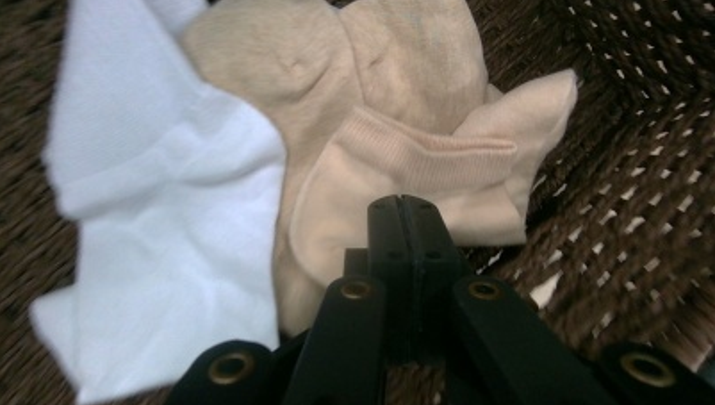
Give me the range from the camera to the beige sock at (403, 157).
It's roughly 14.2 centimeters from the lens.

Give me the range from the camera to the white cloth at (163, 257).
It's roughly 16.2 centimeters from the lens.

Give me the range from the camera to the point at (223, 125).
It's roughly 15.3 centimeters from the lens.

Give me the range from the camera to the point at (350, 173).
It's roughly 14.8 centimeters from the lens.

